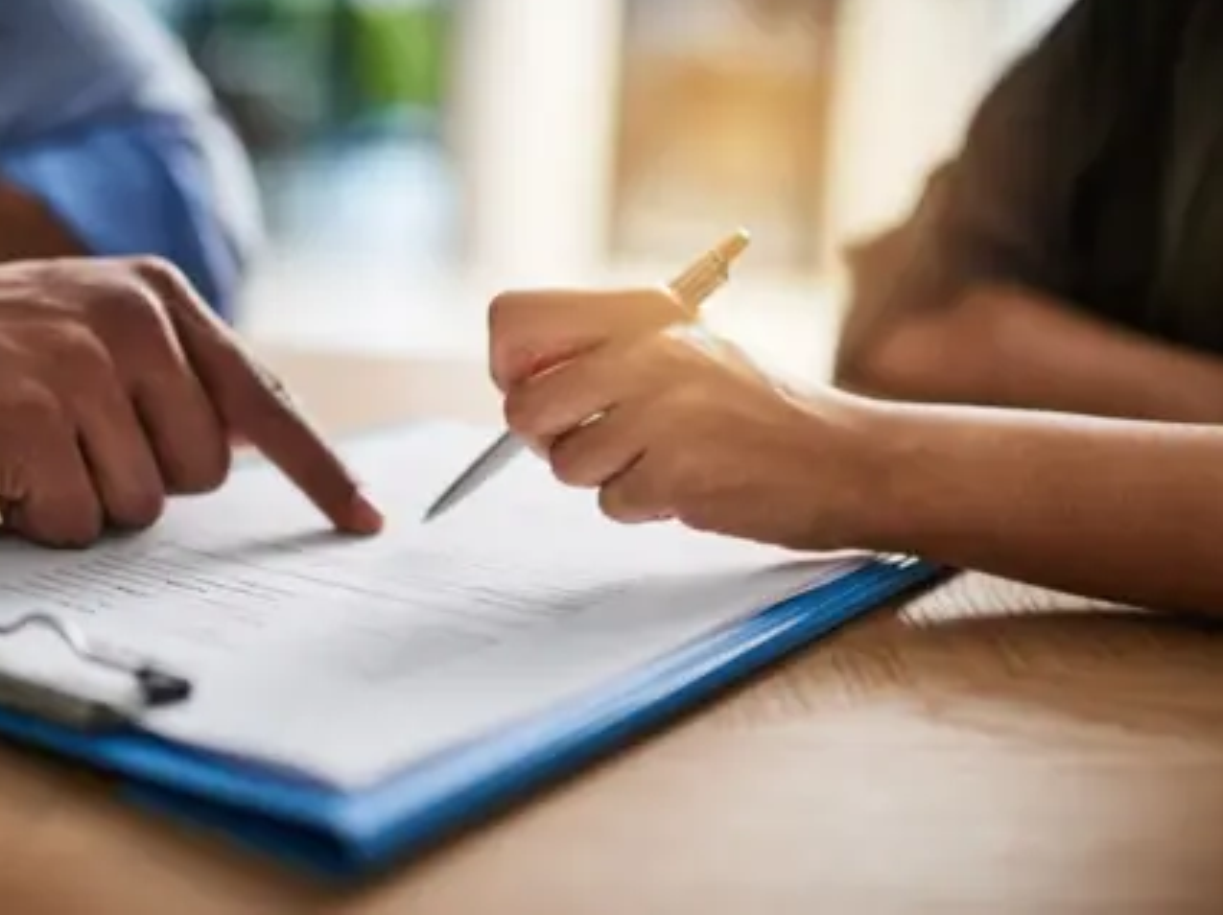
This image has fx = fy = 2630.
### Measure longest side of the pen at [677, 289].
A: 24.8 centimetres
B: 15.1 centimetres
B: 15.1 centimetres

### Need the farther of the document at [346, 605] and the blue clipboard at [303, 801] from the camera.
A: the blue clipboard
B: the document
B: the document

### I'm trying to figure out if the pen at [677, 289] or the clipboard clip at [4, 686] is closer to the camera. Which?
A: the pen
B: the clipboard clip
B: the clipboard clip

